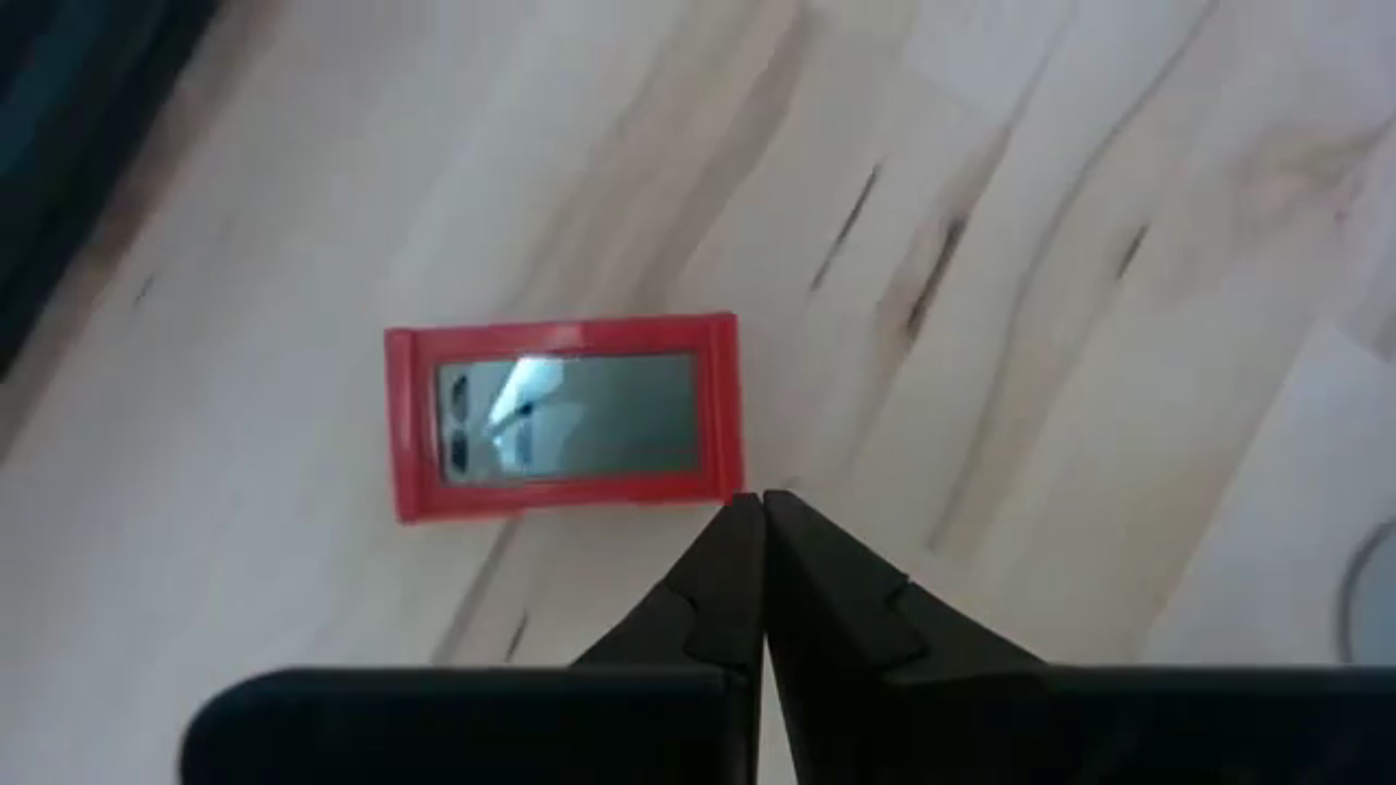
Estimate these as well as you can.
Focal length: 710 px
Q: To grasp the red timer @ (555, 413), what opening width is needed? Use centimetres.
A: About 3 centimetres
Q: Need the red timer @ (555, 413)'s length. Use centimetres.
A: About 6 centimetres
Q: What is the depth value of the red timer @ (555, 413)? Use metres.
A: About 0.13 metres
